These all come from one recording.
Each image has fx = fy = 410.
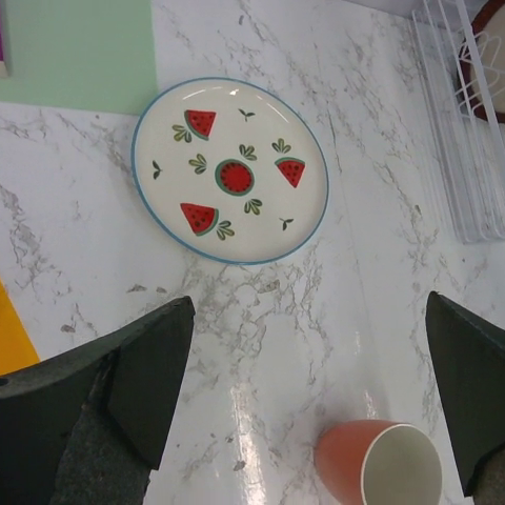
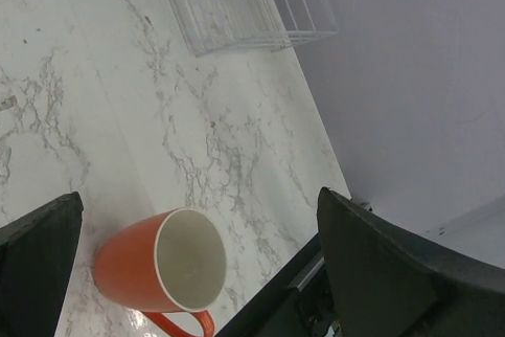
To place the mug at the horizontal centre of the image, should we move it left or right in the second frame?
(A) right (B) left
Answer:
(A) right
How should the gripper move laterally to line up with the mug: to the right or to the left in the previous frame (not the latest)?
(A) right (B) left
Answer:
(A) right
